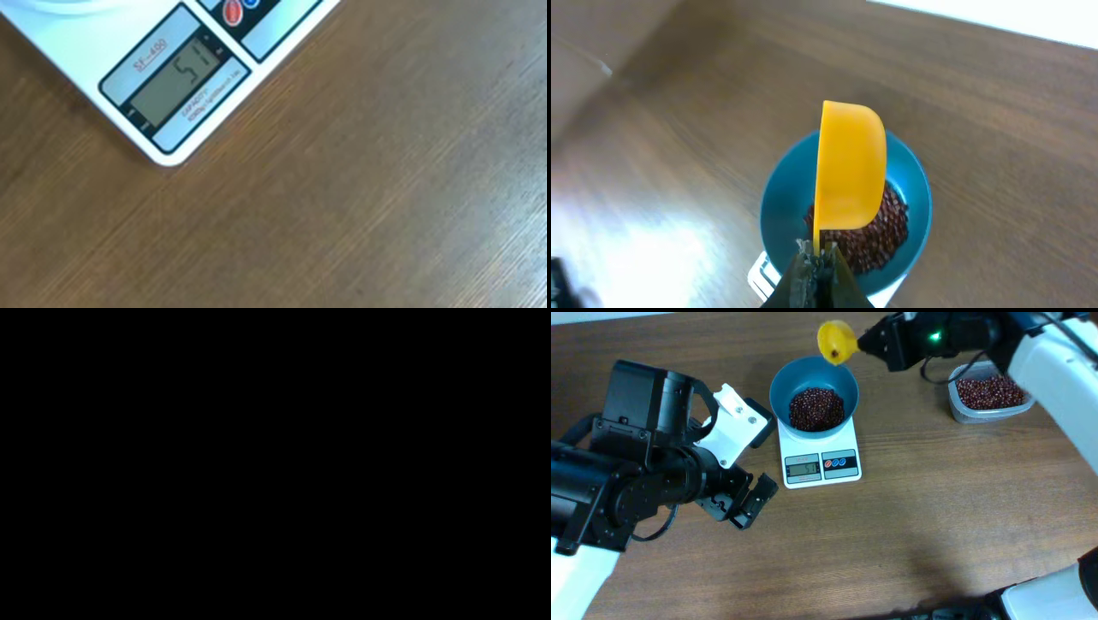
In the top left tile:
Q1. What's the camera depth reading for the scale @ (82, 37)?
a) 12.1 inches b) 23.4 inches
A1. a

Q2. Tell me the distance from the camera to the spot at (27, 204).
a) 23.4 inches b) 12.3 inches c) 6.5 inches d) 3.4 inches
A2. b

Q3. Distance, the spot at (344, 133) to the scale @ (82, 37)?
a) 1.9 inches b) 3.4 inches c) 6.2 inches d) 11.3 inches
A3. c

